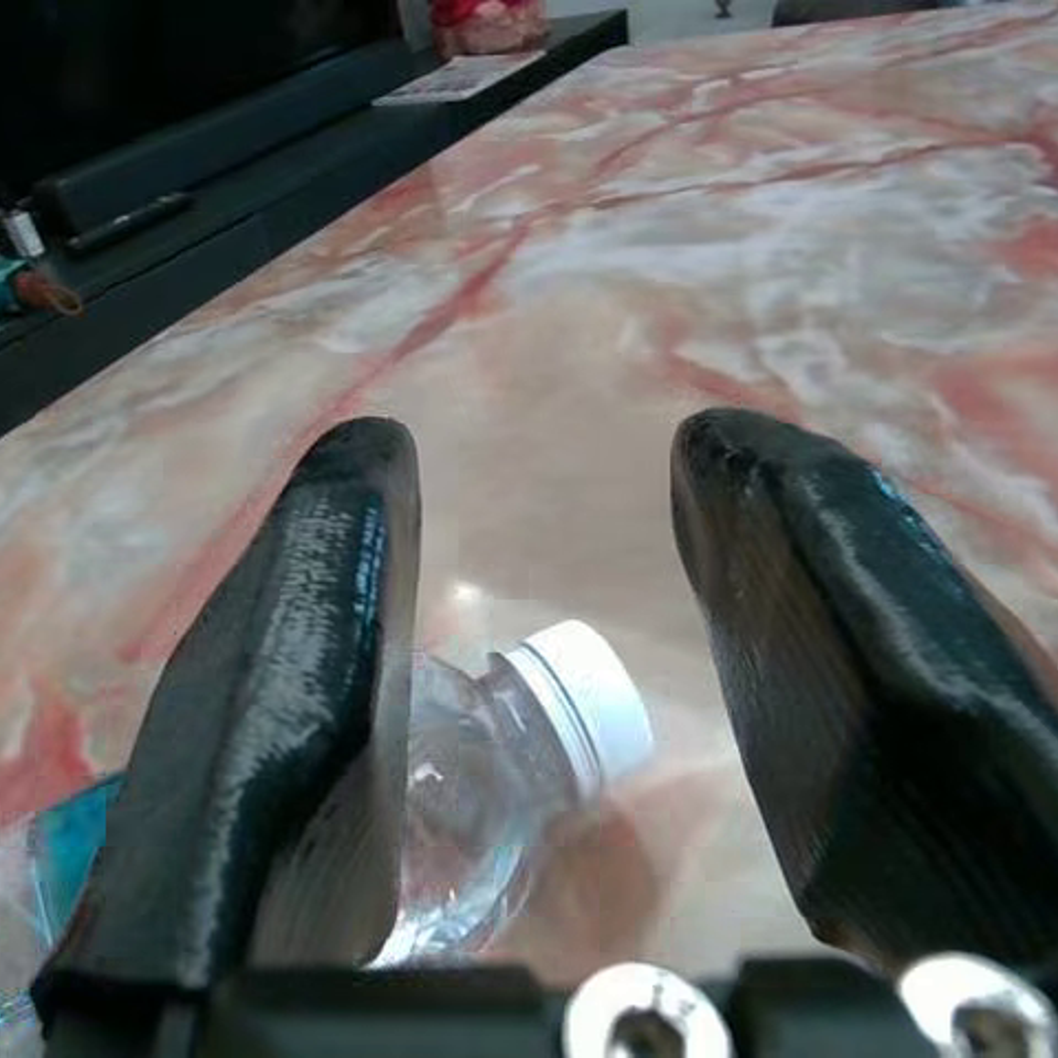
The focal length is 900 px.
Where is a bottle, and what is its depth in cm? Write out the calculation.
Pixel: (525, 743)
Opposite edges: (501, 927), (544, 630)
Size in pixels = √((544 − 501)² + (927 − 630)²) = 300 px
Physical size ≈ 5.0 cm
Depth = focal length × physical size / size in pixels = 900 × 5.0 / 300 = 15.0 cm
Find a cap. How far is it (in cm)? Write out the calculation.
Pixel: (569, 666)
Opposite edges: (545, 628), (625, 773)
Size in pixels = √((625 − 545)² + (773 − 628)²) = 166 px
Physical size ≈ 2.7 cm
Depth = focal length × physical size / size in pixels = 900 × 2.7 / 166 = 14.6 cm
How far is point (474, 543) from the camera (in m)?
0.24
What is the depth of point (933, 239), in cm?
32.8
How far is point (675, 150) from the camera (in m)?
0.48
